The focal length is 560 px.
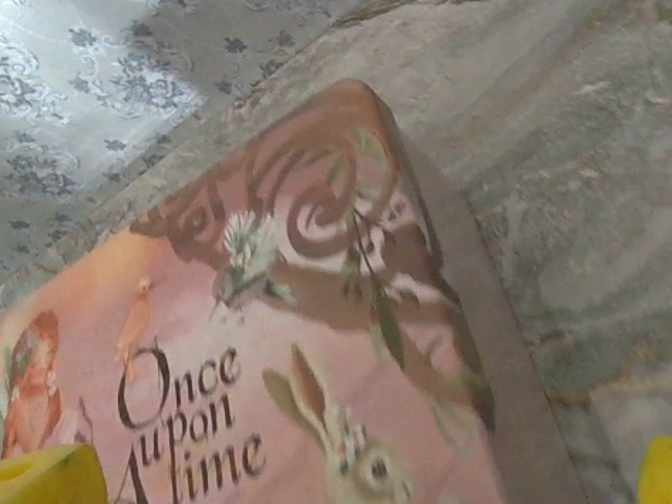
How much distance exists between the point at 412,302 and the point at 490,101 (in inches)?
5.63

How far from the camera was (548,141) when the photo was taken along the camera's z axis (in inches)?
8.80

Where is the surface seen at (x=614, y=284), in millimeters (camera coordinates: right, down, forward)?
(99, 11, 192)

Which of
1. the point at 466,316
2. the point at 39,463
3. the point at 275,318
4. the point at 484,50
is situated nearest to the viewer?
the point at 39,463

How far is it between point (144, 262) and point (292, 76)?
16.8cm

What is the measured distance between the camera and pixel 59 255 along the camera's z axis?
41.3cm

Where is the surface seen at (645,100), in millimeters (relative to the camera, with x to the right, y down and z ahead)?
(119, -58, 206)

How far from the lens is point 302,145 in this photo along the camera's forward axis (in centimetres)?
18.1

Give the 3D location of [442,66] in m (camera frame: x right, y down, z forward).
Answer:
(0.052, -0.091, 0.269)

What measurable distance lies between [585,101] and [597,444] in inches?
5.22

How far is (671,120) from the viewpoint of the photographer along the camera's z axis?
198mm

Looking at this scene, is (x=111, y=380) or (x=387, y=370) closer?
(x=387, y=370)

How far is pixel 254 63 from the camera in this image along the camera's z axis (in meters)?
0.34

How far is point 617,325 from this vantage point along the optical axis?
7.37 inches

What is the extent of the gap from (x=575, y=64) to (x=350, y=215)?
136mm

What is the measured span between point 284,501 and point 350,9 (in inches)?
10.75

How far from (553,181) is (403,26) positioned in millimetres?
129

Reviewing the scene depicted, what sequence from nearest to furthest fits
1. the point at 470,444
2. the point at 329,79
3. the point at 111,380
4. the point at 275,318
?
the point at 470,444 → the point at 275,318 → the point at 111,380 → the point at 329,79

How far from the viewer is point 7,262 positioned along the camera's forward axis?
0.46m

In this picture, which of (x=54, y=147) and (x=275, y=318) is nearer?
(x=275, y=318)

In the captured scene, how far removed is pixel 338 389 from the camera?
0.472 feet

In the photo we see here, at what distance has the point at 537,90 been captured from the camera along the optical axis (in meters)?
0.23

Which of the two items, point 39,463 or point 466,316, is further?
point 466,316
